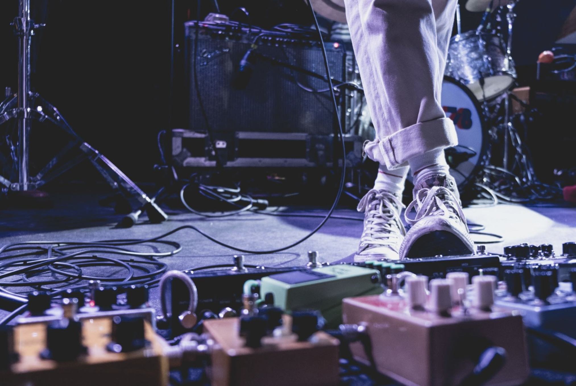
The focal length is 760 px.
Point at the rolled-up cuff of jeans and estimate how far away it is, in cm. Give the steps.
Location: (412, 142)
Edges: (366, 154), (455, 128)
Apparent span = √((455 - 366)² + (154 - 128)²) = 93 px
True span ≈ 20.0 cm
Depth = focal length × true span / apparent span = 760 × 20.0 / 93 = 163.4 cm
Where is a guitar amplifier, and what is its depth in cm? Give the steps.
Location: (262, 80)
Edges: (186, 68), (343, 92)
Apparent span = √((343 - 186)² + (92 - 68)²) = 159 px
True span ≈ 64.0 cm
Depth = focal length × true span / apparent span = 760 × 64.0 / 159 = 305.9 cm
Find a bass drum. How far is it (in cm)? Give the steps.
Location: (465, 132)
Edges: (458, 81), (466, 192)
Apparent span = √((466 - 458)² + (192 - 81)²) = 111 px
True span ≈ 43.6 cm
Depth = focal length × true span / apparent span = 760 × 43.6 / 111 = 298.5 cm
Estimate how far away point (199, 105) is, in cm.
297.5
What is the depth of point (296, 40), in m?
3.094
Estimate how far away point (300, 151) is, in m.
3.081
